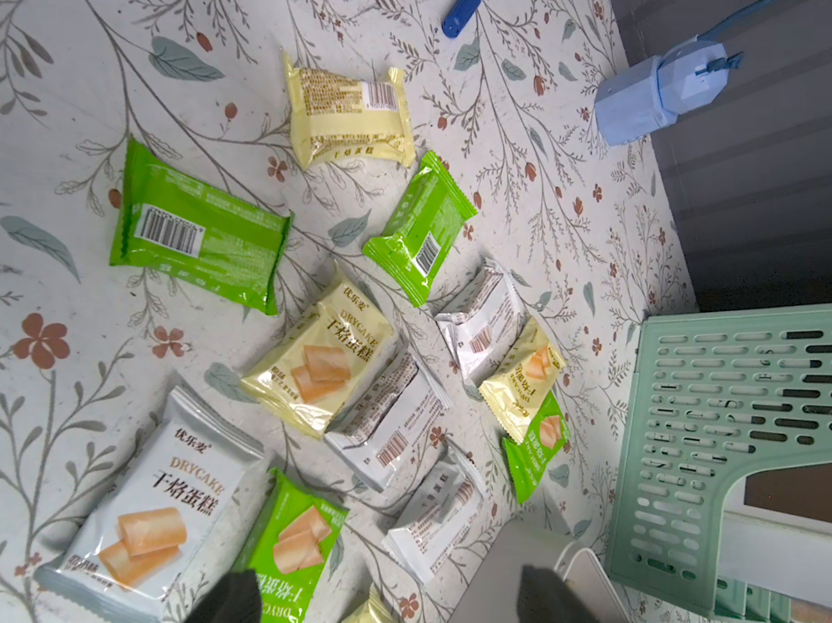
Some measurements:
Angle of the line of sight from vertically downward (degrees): 40
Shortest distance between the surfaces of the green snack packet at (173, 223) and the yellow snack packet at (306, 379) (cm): 1
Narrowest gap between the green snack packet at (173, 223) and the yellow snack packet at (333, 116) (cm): 3
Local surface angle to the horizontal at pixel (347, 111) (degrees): 14
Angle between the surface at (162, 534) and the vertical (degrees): 88
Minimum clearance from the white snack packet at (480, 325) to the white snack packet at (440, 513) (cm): 4
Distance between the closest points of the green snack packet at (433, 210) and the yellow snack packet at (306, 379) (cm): 3
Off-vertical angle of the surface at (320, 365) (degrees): 79
